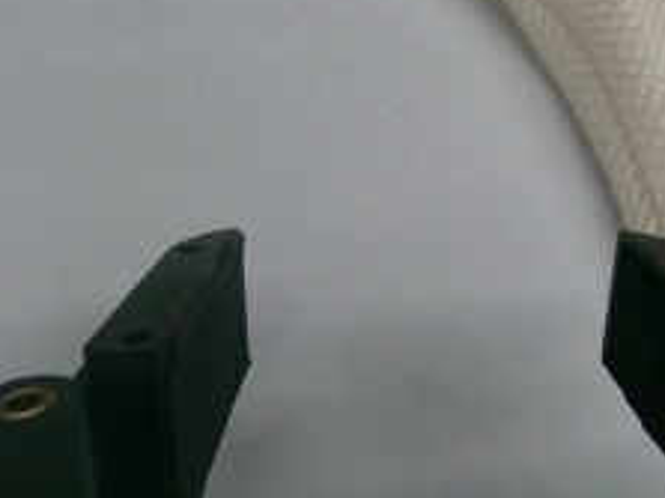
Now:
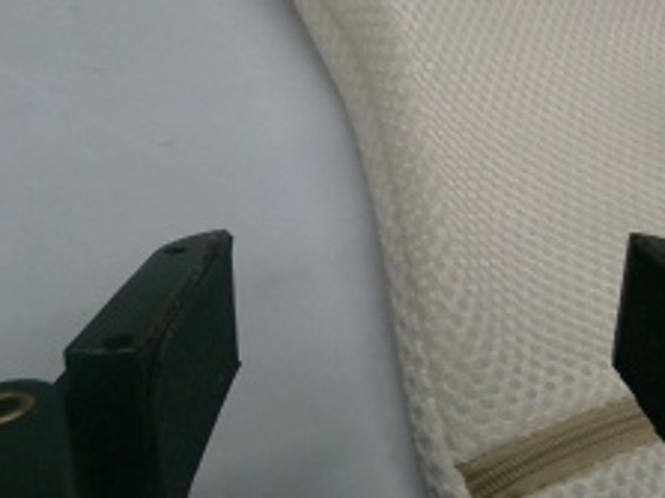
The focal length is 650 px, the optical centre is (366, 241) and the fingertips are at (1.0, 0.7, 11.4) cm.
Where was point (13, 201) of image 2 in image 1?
[269, 145]
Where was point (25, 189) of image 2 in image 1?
[278, 136]
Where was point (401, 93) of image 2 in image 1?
[644, 79]
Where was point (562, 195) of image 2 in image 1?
out of view
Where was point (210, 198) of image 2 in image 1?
[444, 157]
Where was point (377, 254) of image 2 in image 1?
[609, 216]
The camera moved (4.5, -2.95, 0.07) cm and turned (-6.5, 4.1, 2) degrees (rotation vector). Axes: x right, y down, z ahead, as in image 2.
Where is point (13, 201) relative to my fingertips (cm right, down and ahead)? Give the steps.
In image 1: (269, 145)
Lens distortion: small
Without the rotation = (269, 145) rotated by (6.5, -4.1, -2) degrees = (213, 71)
Disparity in x = 213 - 13 = 200 px
Pixels from centre = 213 - 366 = -153 px
Depth = (focal length * move right - pixels from centre * move ahead) / disparity = (650 * 4.5 - (-153) * 0.07) / 200 = (2925 - (-10.71)) / 200 = 2935.71 / 200 = 14.7 cm
Right of the camera = (x - centre x) * depth / focal length = (13 - 366) * 14.7 / 650 = -8.0 cm
Down from the camera = (y - centre y) * depth / focal length = (201 - 241) * 14.7 / 650 = -0.9 cm
From the fingertips = (right, down, depth) - fingertips = (-8.0, -0.9, 14.7) - (1.0, 0.7, 11.4) = (-9.0, -1.6, 3.3) cm
Would closing now pinch that exact spot? no
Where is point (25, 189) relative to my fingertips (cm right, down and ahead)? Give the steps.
In image 1: (278, 136)
Lens distortion: small
Without the rotation = (278, 136) rotated by (6.5, -4.1, -2) degrees = (222, 61)
Disparity in x = 222 - 25 = 197 px
Pixels from centre = 222 - 366 = -144 px
Depth = (focal length * move right - pixels from centre * move ahead) / disparity = (650 * 4.5 - (-144) * 0.07) / 197 = (2925 - (-10.08)) / 197 = 2935.08 / 197 = 14.9 cm
Right of the camera = (x - centre x) * depth / focal length = (25 - 366) * 14.9 / 650 = -7.8 cm
Down from the camera = (y - centre y) * depth / focal length = (189 - 241) * 14.9 / 650 = -1.2 cm
From the fingertips = (right, down, depth) - fingertips = (-7.8, -1.2, 14.9) - (1.0, 0.7, 11.4) = (-8.8, -1.9, 3.5) cm
Would closing now pinch that exact spot? no
